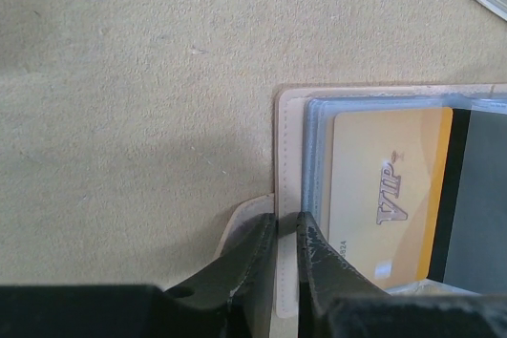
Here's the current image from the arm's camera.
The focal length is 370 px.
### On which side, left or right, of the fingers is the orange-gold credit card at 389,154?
right

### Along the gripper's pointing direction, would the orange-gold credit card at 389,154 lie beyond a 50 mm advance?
no

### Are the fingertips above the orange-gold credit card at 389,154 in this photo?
no

